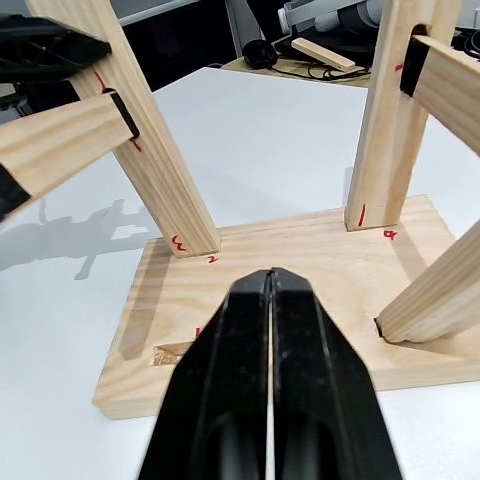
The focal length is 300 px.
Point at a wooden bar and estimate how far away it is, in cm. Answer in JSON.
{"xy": [394, 120], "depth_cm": 18.0}
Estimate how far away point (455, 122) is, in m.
0.132
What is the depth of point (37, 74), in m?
0.147
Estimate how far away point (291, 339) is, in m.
0.067
